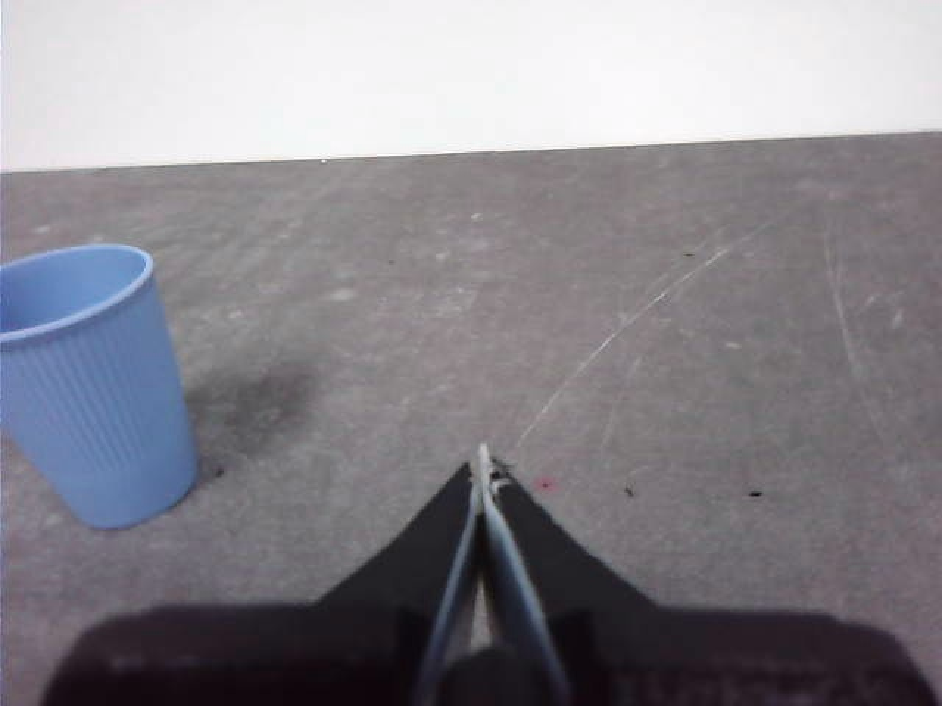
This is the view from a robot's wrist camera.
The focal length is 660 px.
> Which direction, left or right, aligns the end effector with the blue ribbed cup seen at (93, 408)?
left
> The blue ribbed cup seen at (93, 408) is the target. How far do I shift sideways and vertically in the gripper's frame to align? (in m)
left by 0.149m, down by 0.041m
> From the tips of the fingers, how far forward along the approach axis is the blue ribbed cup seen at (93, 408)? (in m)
0.116m
